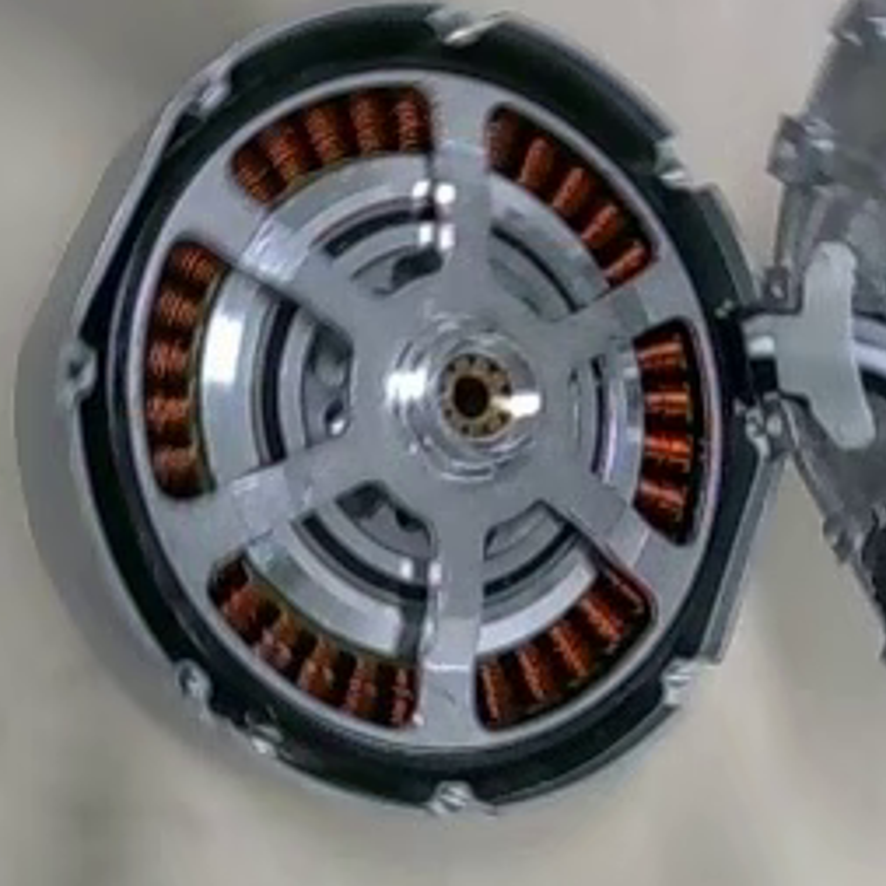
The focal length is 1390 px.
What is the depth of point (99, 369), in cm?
15.3
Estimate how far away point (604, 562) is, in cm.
17.5
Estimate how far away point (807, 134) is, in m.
0.171
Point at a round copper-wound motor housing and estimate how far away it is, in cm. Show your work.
Pixel: (418, 460)
Edges: (131, 166), (715, 652)
Size in pixels = √((715 − 131)² + (652 − 166)²) = 760 px
Physical size ≈ 9.6 cm
Depth = focal length × physical size / size in pixels = 1390 × 9.6 / 760 = 17.6 cm
